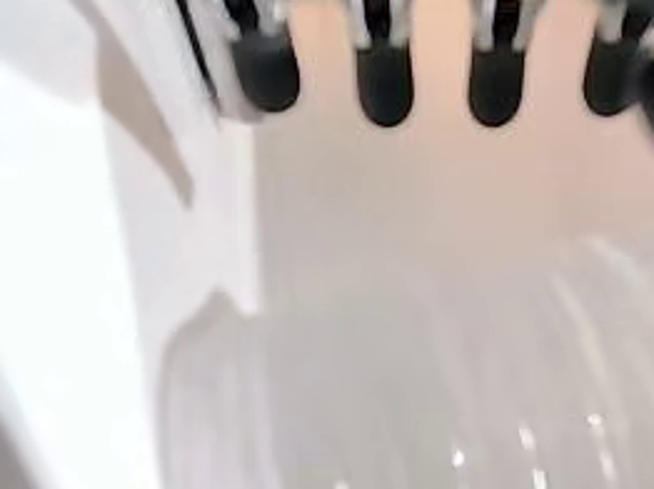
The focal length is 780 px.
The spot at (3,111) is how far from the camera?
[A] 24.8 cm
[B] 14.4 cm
B
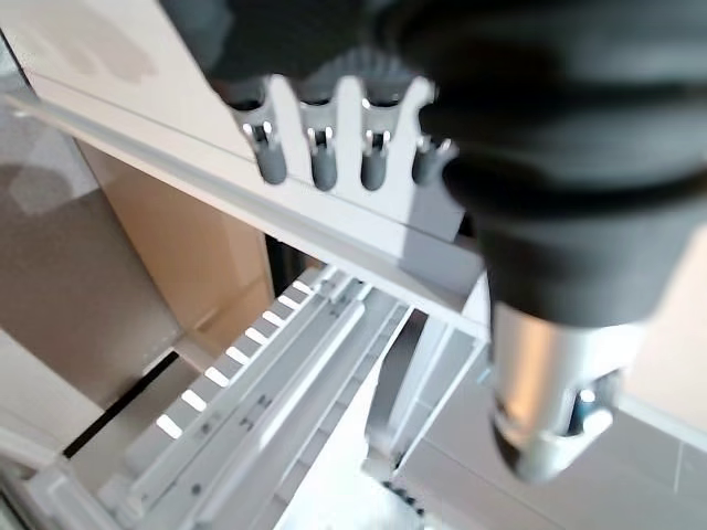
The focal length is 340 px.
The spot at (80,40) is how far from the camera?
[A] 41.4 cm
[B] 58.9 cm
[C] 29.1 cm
A
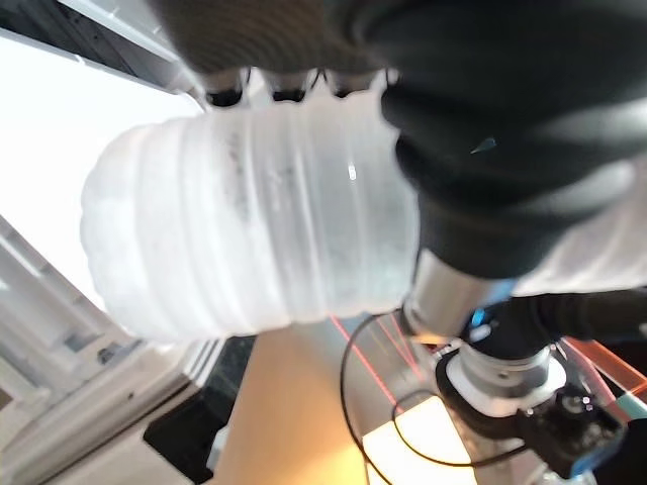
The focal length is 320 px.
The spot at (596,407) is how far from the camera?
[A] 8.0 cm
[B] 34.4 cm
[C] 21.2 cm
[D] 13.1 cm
C
